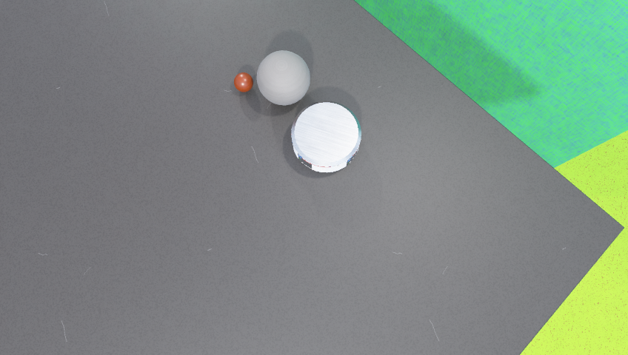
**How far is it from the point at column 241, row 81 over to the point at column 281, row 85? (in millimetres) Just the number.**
68

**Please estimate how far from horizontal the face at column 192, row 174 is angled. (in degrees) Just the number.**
0

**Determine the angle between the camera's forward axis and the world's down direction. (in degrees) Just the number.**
14

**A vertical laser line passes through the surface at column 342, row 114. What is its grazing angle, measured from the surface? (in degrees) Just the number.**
90

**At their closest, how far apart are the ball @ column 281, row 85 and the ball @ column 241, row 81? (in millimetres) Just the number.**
12

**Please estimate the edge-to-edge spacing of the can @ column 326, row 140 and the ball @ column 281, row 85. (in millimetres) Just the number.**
14

